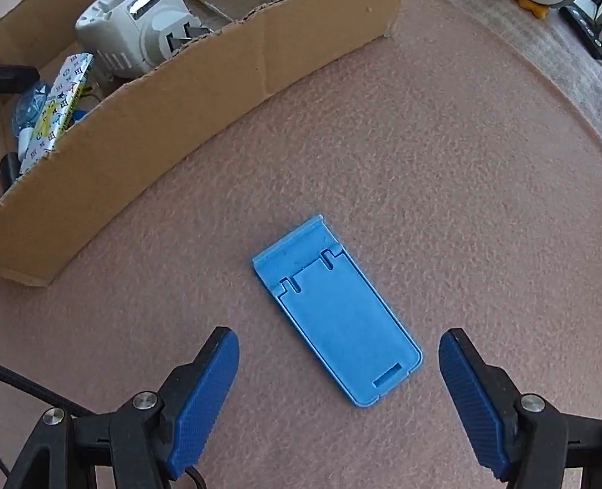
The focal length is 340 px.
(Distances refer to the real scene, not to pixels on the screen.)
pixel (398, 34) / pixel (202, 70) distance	14.2 cm
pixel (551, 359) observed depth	13.6 cm
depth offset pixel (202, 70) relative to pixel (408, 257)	-3.7 cm
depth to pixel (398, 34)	18.6 cm
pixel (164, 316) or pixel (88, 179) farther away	pixel (164, 316)
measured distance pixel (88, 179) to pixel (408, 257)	14.0 cm
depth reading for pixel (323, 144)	16.4 cm
